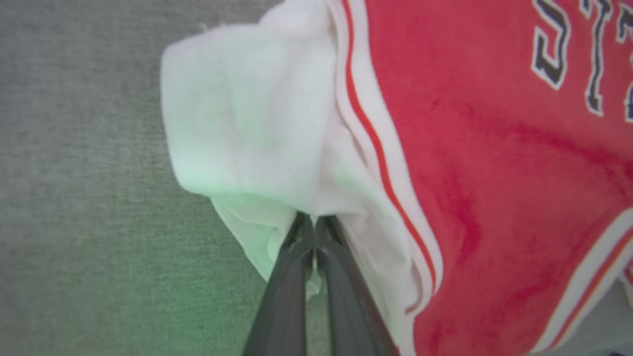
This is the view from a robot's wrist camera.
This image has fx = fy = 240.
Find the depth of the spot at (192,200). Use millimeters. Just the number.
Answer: 93
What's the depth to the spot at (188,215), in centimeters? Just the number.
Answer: 9.4
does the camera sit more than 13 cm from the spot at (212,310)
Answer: No
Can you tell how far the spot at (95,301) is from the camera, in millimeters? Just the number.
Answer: 93
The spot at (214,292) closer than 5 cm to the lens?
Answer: No
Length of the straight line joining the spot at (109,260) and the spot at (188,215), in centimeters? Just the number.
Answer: 3.6
